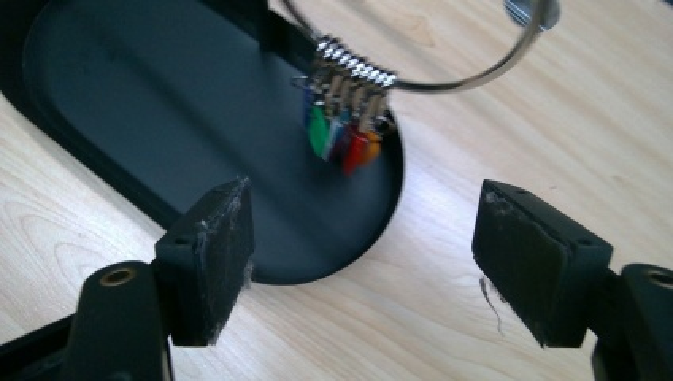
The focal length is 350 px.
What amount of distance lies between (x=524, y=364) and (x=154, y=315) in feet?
0.84

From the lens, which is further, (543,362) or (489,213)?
(543,362)

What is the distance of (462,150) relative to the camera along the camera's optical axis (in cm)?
26.1

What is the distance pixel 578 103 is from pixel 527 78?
46 mm

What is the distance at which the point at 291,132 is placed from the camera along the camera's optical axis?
24.9 cm

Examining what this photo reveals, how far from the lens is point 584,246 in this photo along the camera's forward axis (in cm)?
6.5

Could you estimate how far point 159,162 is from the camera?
0.24m

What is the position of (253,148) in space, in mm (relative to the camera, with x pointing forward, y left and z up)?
(244, 58, 29)

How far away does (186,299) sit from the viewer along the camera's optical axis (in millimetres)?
69

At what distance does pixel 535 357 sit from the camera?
235mm

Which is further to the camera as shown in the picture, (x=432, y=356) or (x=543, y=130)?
(x=543, y=130)

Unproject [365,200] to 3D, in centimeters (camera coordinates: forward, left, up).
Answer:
(24.3, -2.1, -0.8)

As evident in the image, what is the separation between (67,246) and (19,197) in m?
0.05

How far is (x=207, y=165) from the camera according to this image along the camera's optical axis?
0.787 ft

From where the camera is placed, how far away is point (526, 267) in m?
0.08

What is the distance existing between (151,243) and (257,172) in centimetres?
8.4

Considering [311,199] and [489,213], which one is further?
[311,199]
